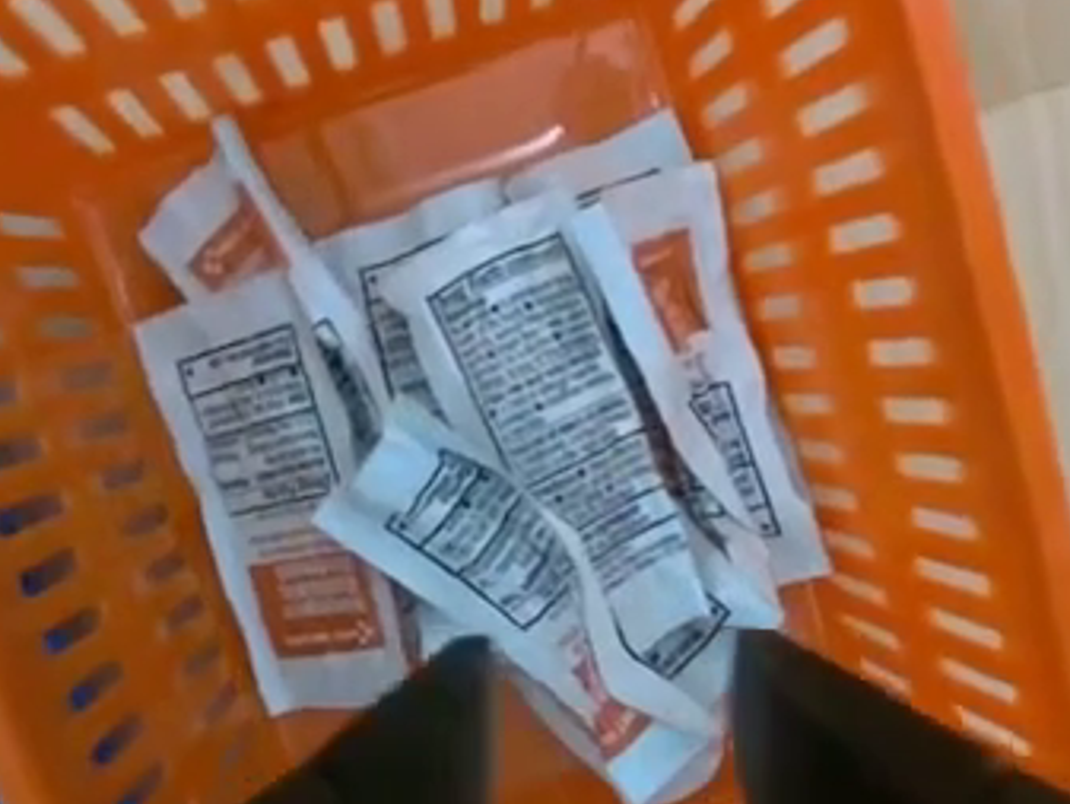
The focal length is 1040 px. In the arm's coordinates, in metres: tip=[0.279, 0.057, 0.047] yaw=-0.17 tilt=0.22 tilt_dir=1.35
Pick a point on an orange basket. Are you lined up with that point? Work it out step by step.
Orange basket: at (982, 462)
Going straight down, the gripper lands at: (586, 606)
Offset right in the picture: about 0.040 m
Offset up in the picture: about 0.022 m
Picture right, in the arm's axes = (cos(yaw), sin(yaw)) = (cos(-0.17), sin(-0.17)) = (0.986, -0.169)
Picture up, in the arm's axes = (-sin(yaw), cos(yaw)) = (0.169, 0.986)
Move = offset right * picture right + offset up * picture up = 0.040 * (0.986, -0.169) + 0.022 * (0.169, 0.986) = (0.043, 0.015) m
Goal = tip + move = (0.279, 0.057) + (0.043, 0.015) = (0.322, 0.072) m
Distance to move = sqrt(0.043^2 + 0.015^2) = 0.046 m
Lined up (within 0.02 m)? 0.046 >= 0.02, so no
